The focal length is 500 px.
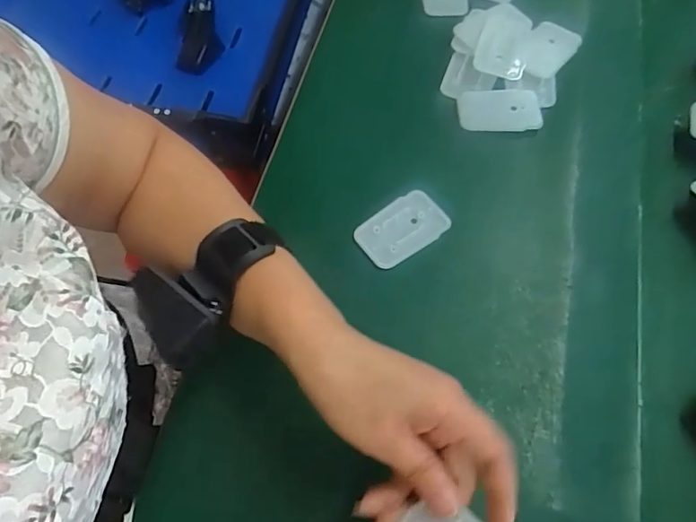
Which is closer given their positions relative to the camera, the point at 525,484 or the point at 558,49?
the point at 525,484

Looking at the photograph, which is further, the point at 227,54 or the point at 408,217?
the point at 227,54

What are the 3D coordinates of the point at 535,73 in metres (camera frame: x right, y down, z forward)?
(0.162, -0.161, 0.434)

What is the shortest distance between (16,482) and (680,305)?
0.41 meters

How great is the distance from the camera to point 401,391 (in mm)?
241

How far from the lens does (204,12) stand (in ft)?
2.31

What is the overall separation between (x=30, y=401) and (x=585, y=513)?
0.29m

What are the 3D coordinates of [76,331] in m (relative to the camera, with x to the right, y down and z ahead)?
(-0.108, 0.028, 0.201)

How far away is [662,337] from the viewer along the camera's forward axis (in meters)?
0.35

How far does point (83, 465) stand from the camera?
0.668 feet

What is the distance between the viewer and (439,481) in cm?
25.0

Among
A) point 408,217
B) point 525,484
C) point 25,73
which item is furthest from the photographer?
point 408,217

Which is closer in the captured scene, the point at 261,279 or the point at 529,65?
the point at 261,279

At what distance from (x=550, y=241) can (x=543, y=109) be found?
12.3 centimetres

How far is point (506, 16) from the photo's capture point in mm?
452

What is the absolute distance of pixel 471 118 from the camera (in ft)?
1.41

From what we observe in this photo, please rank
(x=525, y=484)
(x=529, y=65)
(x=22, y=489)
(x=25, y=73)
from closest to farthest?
(x=22, y=489)
(x=25, y=73)
(x=525, y=484)
(x=529, y=65)

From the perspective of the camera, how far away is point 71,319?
7.91 inches

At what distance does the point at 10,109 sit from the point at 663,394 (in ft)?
1.32

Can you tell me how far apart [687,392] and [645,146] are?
0.656 ft

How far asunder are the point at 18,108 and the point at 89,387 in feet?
0.41

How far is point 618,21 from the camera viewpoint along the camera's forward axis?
481 mm

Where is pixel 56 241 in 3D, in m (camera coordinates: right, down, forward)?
(-0.117, -0.008, 0.203)
